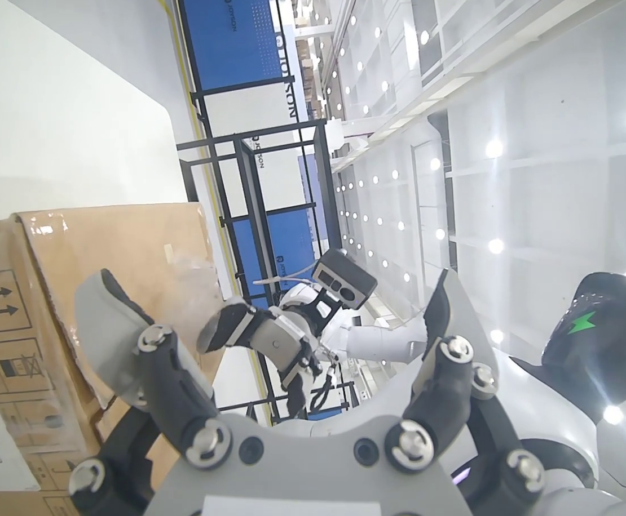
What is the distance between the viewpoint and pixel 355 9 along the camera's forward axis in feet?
15.488

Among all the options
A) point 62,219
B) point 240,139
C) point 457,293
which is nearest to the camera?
point 457,293

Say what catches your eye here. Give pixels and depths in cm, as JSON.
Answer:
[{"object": "box", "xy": [49, 307], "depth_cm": 13.7}]

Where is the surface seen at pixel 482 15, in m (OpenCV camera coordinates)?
(2.251, -3.222, 3.354)

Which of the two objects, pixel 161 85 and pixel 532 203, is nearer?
pixel 161 85

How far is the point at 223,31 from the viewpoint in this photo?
282.1cm

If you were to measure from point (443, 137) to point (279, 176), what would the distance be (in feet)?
11.271

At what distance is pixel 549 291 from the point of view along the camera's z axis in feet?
12.515

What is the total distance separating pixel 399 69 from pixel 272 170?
3402 mm

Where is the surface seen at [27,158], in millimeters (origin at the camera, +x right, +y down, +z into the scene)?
(-324, -113, 281)

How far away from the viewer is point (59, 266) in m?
0.141

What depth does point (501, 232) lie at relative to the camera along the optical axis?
4.328 m

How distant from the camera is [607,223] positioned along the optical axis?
2.995 metres

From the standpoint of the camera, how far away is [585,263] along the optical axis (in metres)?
3.318

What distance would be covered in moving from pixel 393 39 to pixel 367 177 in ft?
8.618

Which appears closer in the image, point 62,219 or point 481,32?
point 62,219

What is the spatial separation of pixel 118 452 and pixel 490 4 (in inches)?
202.70

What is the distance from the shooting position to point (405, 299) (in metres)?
5.871
